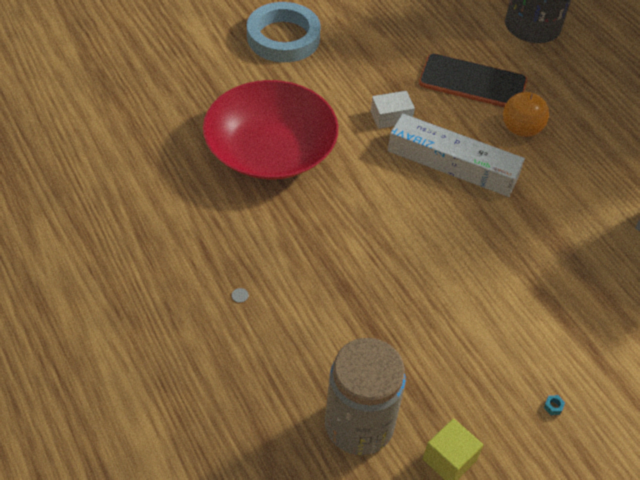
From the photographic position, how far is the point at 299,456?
3.232 ft

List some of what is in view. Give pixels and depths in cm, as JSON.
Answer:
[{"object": "block", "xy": [391, 108], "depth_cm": 127.2}, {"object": "phone", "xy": [471, 80], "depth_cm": 134.4}]

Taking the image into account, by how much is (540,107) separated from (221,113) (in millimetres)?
429

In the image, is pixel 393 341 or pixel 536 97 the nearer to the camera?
pixel 393 341

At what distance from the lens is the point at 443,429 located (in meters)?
0.966

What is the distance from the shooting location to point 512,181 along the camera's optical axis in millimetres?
1197

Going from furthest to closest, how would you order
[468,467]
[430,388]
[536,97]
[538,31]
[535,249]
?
[538,31]
[536,97]
[535,249]
[430,388]
[468,467]

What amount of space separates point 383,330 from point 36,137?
54.0cm

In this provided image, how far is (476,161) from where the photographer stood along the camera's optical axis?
120.8 cm

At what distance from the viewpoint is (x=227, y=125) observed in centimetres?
125.6

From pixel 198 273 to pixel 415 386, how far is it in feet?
0.963

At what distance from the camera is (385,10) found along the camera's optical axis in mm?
1445

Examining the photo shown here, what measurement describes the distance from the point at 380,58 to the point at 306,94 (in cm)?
16.7

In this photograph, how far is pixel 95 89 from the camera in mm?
1309

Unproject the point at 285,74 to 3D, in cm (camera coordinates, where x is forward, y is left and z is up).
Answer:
(134.6, 5.0, 23.9)

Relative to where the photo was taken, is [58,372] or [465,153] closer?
[58,372]

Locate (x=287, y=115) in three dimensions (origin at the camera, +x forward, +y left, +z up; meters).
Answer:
(1.281, 0.045, 0.171)

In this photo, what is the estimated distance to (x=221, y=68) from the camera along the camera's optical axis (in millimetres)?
1347
